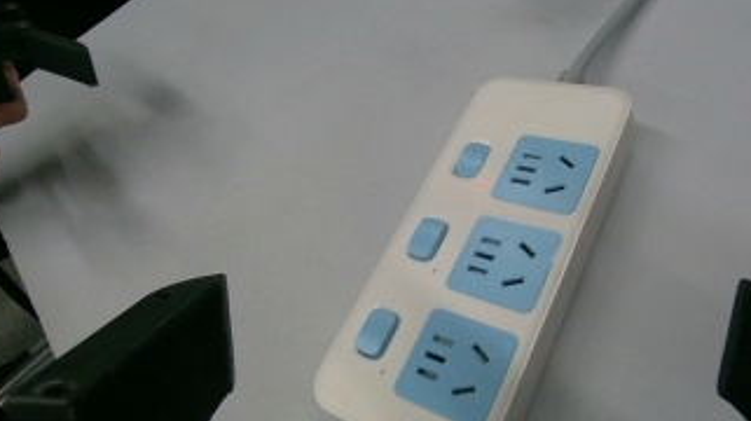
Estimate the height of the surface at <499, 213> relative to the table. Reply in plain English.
Measured up from the table, the surface at <499, 213> is at 2.9 cm.

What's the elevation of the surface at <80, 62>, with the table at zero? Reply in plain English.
The surface at <80, 62> is 6.5 cm above the table.

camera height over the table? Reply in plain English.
The camera is 19.1 cm above the table.

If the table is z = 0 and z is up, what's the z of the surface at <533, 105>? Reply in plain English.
Measured up from the table, the surface at <533, 105> is at 2.9 cm.

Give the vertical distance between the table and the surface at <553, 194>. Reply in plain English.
The surface at <553, 194> is 2.9 cm above the table.

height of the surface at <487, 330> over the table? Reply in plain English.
The surface at <487, 330> is 2.9 cm above the table.

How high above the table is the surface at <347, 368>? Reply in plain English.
Measured up from the table, the surface at <347, 368> is at 2.9 cm.

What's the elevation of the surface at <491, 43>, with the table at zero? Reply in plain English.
Relative to the table, the height of the surface at <491, 43> is 0.0 cm.

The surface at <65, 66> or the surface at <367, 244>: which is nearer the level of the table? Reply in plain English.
The one that's lower is the surface at <367, 244>.

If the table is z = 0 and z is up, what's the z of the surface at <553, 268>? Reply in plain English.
Measured up from the table, the surface at <553, 268> is at 2.9 cm.

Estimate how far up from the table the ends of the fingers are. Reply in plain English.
The fingertips are 9.4 cm off the table.

